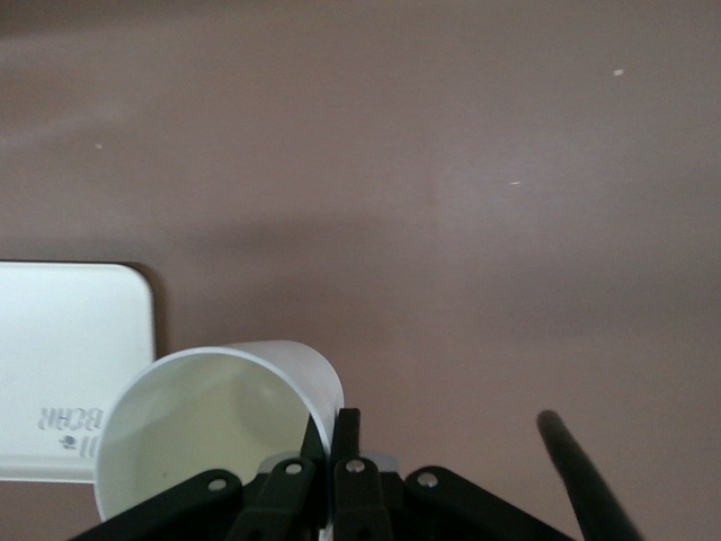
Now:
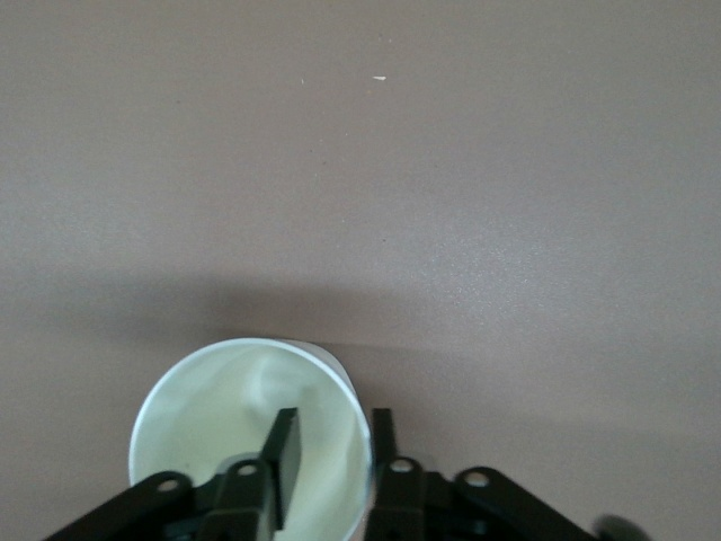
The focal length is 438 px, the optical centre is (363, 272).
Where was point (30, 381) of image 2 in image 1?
[363, 382]
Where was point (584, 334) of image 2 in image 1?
[650, 300]
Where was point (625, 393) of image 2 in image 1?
[676, 326]
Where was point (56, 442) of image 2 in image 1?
[384, 409]
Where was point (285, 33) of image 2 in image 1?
[460, 167]
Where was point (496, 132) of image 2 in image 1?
[589, 201]
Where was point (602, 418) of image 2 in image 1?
[665, 340]
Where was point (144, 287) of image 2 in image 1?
[412, 323]
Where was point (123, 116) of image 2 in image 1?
[378, 234]
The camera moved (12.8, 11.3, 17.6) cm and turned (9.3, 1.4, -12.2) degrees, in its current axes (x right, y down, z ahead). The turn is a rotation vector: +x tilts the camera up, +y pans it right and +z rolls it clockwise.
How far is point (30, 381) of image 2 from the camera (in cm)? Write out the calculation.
In image 1: (363, 382)
Lens distortion: small
With the camera's turn undone = (363, 382) rotated by (-9.3, -1.4, 12.2) degrees = (320, 457)
Shift in x = 320 - 30 = 290 px
Pixels from centre = 320 - 363 = -43 px
Depth = (focal length · move right - pixels from centre · move ahead) / shift = (438 · 12.8 - (-43) · 17.6) / 290 = (5606.4 - (-756.8)) / 290 = 6363.2 / 290 = 21.9 cm
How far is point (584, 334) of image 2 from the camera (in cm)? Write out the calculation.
In image 1: (650, 300)
Lens distortion: small
With the camera's turn undone = (650, 300) rotated by (-9.3, -1.4, 12.2) degrees = (625, 432)
Shift in y = 432 - 334 = 98 px
Pixels from centre = 432 - 272 = 160 px
Depth = (focal length · move down - pixels from centre · move ahead) / shift = (438 · 11.3 - 160 · 17.6) / 98 = (4949.4 - 2816) / 98 = 2133.4 / 98 = 21.8 cm
